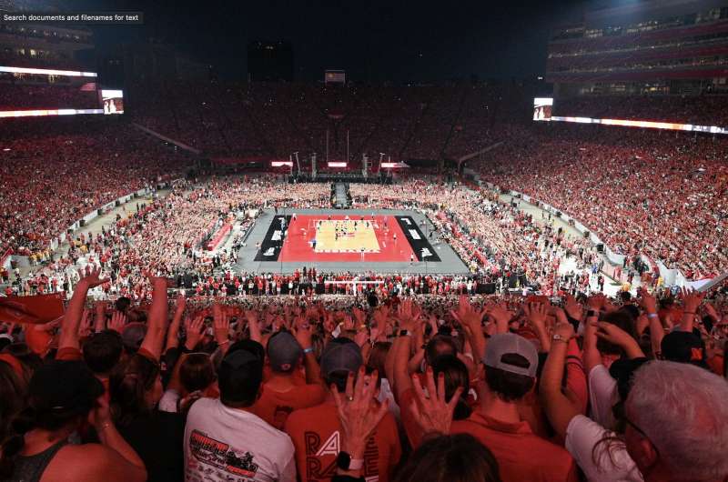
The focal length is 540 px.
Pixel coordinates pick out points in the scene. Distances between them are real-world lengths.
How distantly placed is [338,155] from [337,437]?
69719 mm

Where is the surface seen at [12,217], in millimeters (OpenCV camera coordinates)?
(-22010, -1452, 33562)

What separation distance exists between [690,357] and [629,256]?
28.5 metres

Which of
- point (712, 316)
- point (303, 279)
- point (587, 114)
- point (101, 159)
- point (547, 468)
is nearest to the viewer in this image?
point (547, 468)

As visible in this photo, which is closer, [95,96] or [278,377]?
[278,377]

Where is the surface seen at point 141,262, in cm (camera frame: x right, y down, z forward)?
(-1154, 111, 2783)

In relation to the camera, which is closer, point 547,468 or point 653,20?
point 547,468

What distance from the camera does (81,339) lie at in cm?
625

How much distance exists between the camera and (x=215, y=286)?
2508 centimetres

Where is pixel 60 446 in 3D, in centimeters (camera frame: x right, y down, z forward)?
(-145, 98, 256)

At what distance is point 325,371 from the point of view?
11.8 feet

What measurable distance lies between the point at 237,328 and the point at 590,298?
5549 mm

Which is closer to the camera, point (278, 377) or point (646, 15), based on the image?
point (278, 377)

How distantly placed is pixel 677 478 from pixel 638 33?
6579 centimetres

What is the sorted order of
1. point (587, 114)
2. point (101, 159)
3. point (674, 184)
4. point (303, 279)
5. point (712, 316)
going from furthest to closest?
point (587, 114), point (101, 159), point (674, 184), point (303, 279), point (712, 316)

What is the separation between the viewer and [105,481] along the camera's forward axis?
2.48 metres

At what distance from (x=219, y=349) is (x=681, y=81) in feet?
193

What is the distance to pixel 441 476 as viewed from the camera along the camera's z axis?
1.90 metres

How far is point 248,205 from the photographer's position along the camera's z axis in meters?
46.3

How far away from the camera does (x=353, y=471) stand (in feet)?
8.23

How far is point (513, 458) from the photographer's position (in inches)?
107

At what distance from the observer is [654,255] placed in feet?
94.8

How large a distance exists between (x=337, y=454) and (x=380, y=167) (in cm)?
6399
